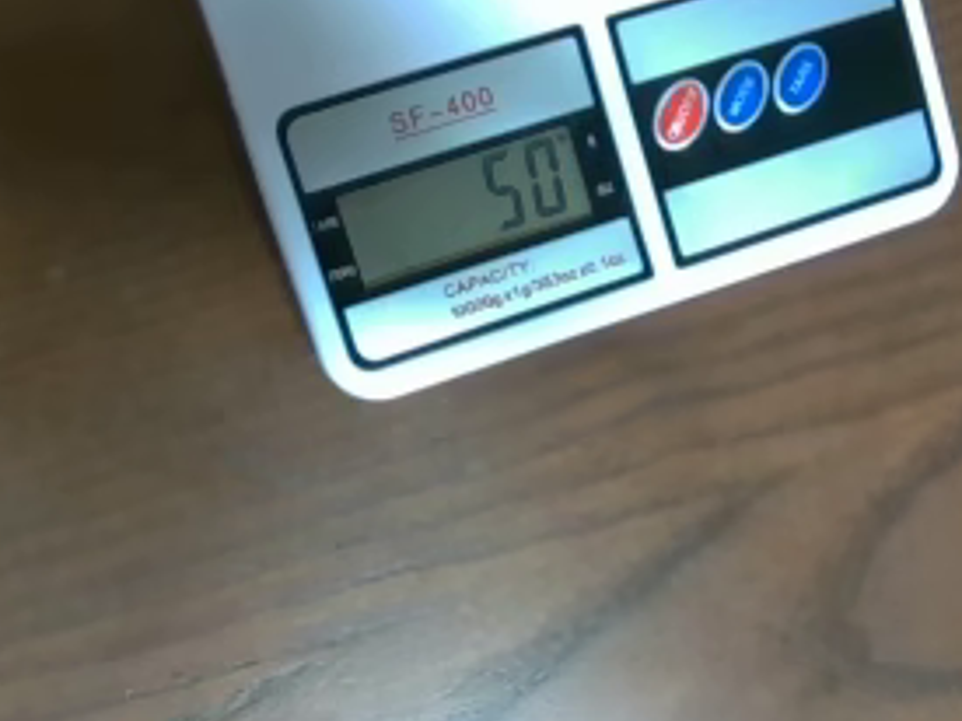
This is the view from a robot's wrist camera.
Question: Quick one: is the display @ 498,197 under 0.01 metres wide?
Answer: No.

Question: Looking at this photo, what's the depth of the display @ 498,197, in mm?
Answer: 239 millimetres.

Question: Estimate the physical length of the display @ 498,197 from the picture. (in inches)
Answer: 2.0 inches.

